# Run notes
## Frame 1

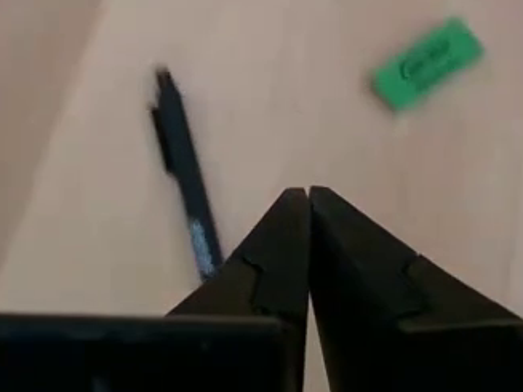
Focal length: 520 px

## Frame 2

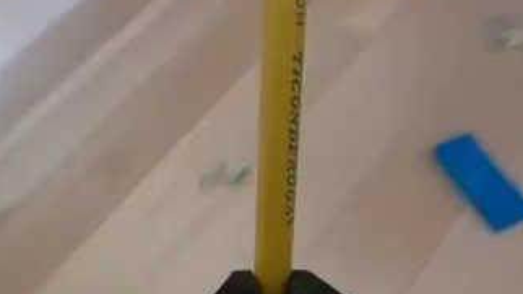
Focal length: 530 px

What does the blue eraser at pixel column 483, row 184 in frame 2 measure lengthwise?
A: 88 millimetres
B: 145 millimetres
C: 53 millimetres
C
